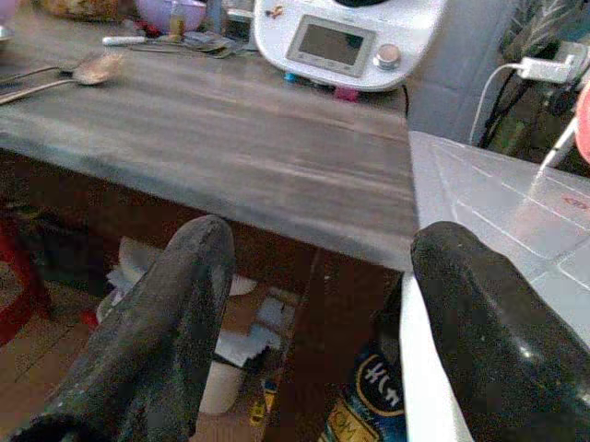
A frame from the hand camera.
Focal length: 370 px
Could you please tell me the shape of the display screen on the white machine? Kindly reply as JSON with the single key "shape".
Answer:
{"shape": "rectangular"}
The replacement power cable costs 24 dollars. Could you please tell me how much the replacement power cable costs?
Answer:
24 dollars
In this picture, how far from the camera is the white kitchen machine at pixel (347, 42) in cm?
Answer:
58.8 cm
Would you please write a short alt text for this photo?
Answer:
Two dark gripper fingers reach toward a grey countertop with a white appliance at the back and assorted items stored underneath.
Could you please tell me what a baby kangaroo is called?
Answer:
A baby kangaroo is called a joey.
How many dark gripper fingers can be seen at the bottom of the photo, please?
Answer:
There are two dark gripper fingers in view.
